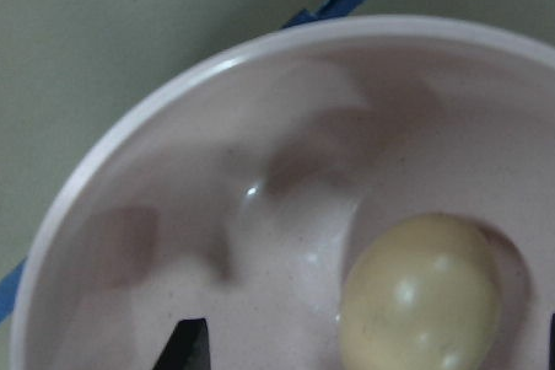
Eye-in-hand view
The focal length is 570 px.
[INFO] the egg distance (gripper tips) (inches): 0.7
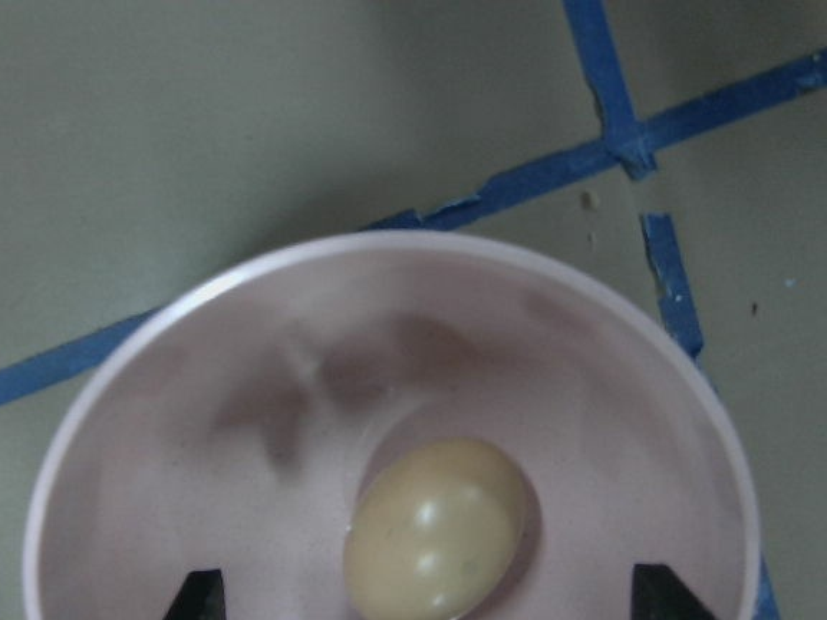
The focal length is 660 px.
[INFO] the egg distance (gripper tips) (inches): 0.6
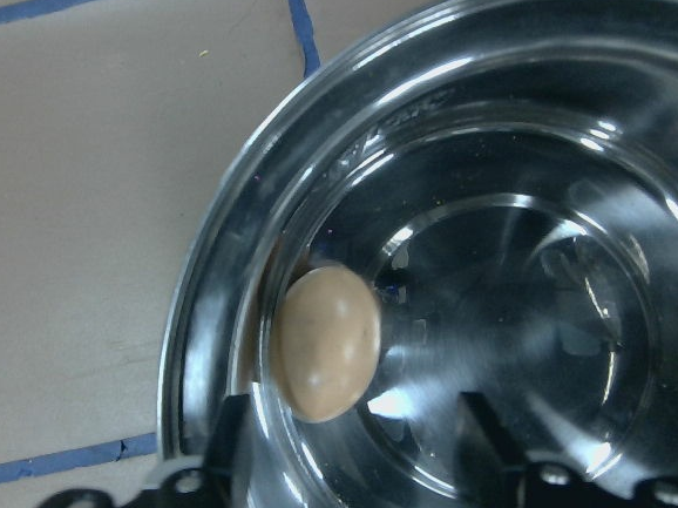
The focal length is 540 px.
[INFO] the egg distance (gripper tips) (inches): 2.2
